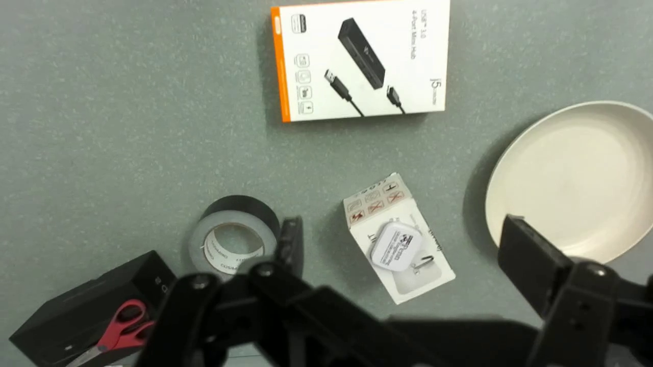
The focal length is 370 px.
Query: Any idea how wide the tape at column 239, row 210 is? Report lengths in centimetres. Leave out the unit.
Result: 12.8
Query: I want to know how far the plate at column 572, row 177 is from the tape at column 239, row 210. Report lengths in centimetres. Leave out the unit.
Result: 46.2
